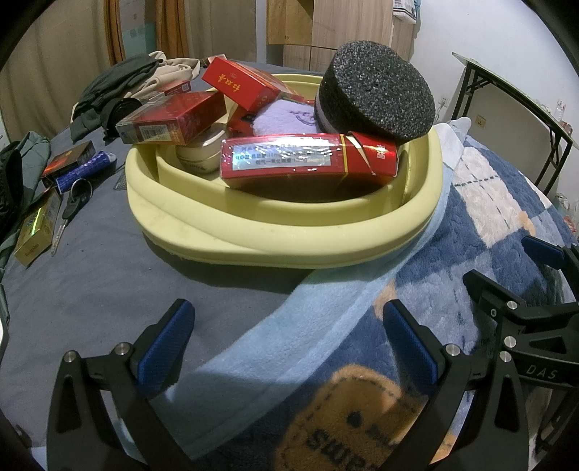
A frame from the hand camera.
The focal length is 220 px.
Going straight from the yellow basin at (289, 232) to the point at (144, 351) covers 7 cm.
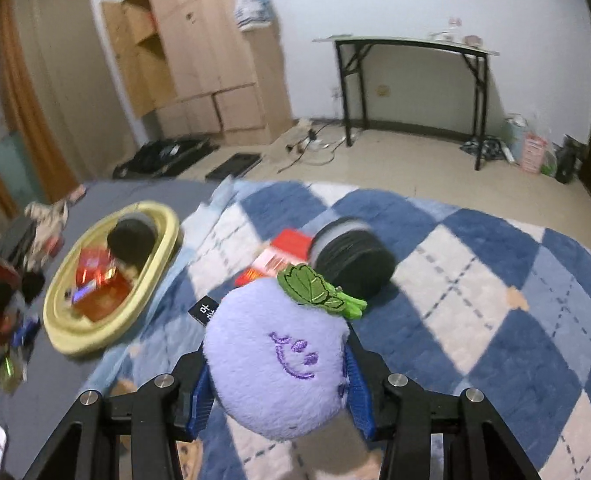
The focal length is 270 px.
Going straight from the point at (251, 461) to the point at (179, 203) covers 44 cm.
